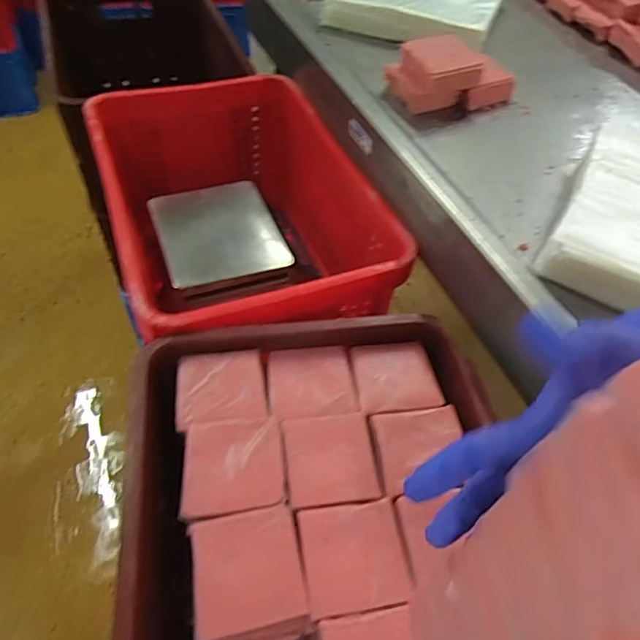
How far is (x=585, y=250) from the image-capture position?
1.619ft

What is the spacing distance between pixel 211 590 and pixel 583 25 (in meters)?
1.185

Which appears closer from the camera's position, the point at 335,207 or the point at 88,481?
the point at 335,207

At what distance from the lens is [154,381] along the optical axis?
50.4cm

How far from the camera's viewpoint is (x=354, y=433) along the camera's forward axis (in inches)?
20.13

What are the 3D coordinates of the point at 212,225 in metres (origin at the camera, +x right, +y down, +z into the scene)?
(-0.178, -0.157, 0.816)

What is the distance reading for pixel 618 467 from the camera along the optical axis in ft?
0.564

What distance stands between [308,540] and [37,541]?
98.1 centimetres

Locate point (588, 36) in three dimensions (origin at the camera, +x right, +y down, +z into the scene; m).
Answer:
(0.535, -0.564, 0.980)

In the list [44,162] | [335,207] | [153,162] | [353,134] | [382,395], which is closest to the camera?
[382,395]

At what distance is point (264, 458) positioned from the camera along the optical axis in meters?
0.485

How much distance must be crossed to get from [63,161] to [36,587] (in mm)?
1492

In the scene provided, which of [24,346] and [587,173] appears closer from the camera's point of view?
[587,173]

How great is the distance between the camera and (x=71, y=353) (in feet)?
4.626

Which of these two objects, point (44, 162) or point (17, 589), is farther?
point (44, 162)

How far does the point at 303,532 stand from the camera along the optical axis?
1.486 ft

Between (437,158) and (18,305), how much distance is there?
4.643 ft

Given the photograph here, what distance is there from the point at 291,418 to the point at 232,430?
0.205 feet

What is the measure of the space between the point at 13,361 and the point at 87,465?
1.268 feet

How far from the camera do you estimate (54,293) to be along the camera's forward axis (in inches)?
63.16

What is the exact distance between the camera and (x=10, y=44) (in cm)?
208.3

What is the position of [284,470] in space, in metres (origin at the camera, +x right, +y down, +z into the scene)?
(-0.035, 0.148, 0.482)

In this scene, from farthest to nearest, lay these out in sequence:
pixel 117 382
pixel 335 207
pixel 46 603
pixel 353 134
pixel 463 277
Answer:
pixel 117 382, pixel 46 603, pixel 335 207, pixel 353 134, pixel 463 277
